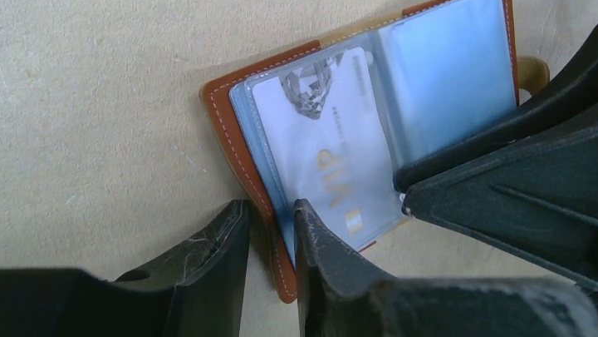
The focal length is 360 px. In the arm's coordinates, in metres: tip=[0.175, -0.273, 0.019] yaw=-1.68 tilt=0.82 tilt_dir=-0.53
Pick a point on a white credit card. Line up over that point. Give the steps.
White credit card: at (314, 101)
Going straight down, the gripper lands at: (270, 207)
Offset right in the picture ≈ 0.017 m
Offset up in the picture ≈ 0.044 m
Picture right, in the arm's axes = (cos(yaw), sin(yaw)) = (cos(-1.68), sin(-1.68)) = (-0.109, -0.994)
Picture up, in the arm's axes = (-sin(yaw), cos(yaw)) = (0.994, -0.109)
Move = offset right * picture right + offset up * picture up = 0.017 * (-0.109, -0.994) + 0.044 * (0.994, -0.109) = (0.042, -0.022) m
Goal = tip + move = (0.175, -0.273) + (0.042, -0.022) = (0.217, -0.295) m
Distance to move = sqrt(0.042^2 + (-0.022)^2) = 0.047 m
Lined up before the move (within 0.02 m)? 0.047 >= 0.02, so no
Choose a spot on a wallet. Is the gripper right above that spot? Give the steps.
Wallet: at (453, 25)
Going straight down, the gripper lands at: (270, 207)
Offset right in the picture ≈ 0.091 m
Offset up in the picture ≈ 0.081 m
Picture right, in the arm's axes = (cos(yaw), sin(yaw)) = (cos(-1.68), sin(-1.68)) = (-0.109, -0.994)
Picture up, in the arm's axes = (-sin(yaw), cos(yaw)) = (0.994, -0.109)
Move = offset right * picture right + offset up * picture up = 0.091 * (-0.109, -0.994) + 0.081 * (0.994, -0.109) = (0.071, -0.099) m
Goal = tip + move = (0.175, -0.273) + (0.071, -0.099) = (0.246, -0.372) m
Distance to move = sqrt(0.071^2 + (-0.099)^2) = 0.122 m
Lined up (within 0.02 m)? 0.122 >= 0.02, so no
